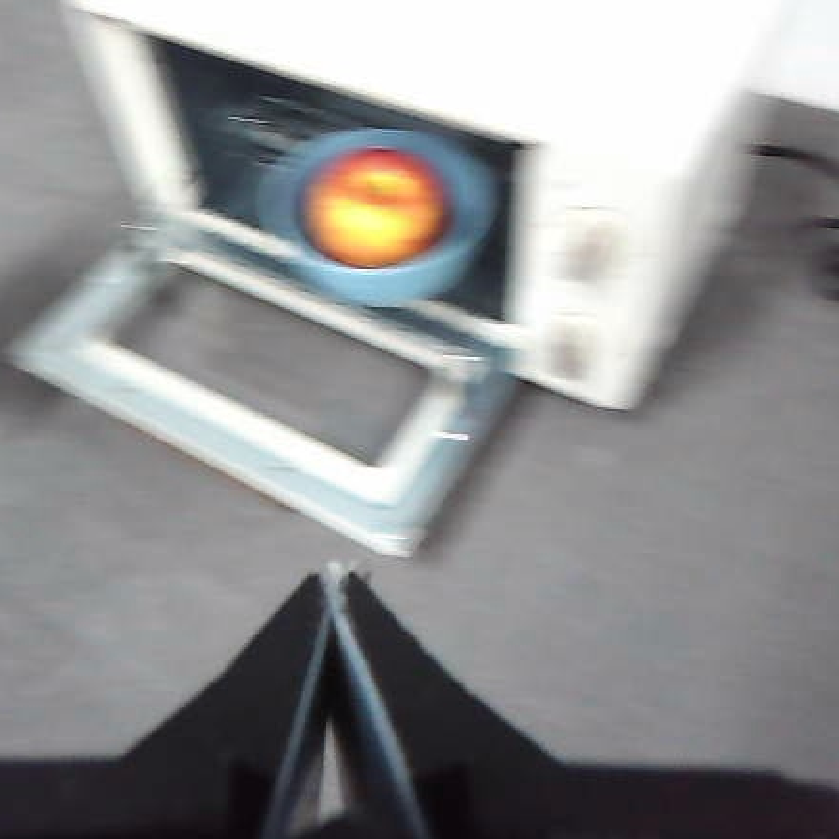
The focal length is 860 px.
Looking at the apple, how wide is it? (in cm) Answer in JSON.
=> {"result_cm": 8.2}
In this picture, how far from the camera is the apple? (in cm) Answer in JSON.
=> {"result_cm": 47.3}
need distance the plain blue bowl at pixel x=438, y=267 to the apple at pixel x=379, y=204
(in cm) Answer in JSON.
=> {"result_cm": 4.8}
